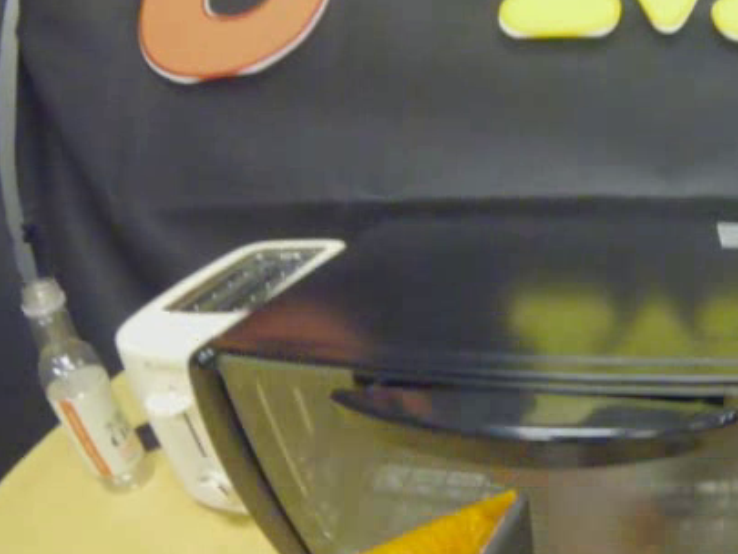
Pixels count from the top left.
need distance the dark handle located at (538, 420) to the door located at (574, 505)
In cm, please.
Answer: About 6.1 centimeters.
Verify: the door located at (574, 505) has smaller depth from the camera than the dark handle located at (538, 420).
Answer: No
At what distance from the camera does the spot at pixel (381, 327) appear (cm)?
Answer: Approximately 25.0 centimeters.
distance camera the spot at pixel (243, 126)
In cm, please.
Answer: Somewhere near 65.4 centimeters.
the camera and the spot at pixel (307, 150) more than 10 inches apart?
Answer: Yes
